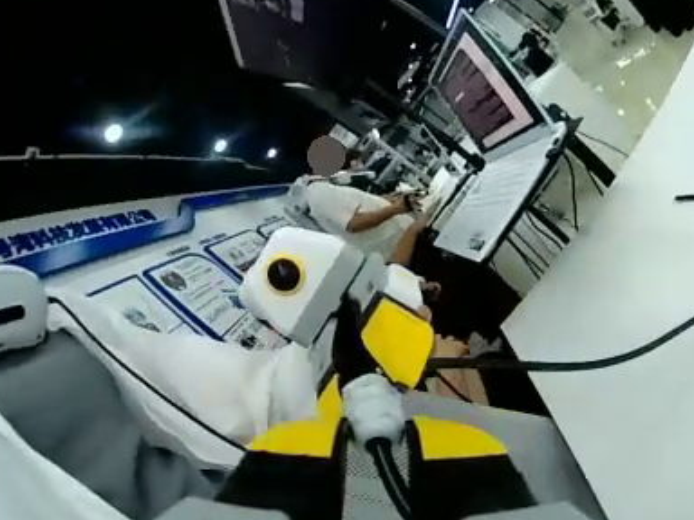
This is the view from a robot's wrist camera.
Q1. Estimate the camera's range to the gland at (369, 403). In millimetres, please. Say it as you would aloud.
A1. One hundred eighteen millimetres.

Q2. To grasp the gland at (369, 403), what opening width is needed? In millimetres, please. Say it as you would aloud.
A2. Twenty millimetres.

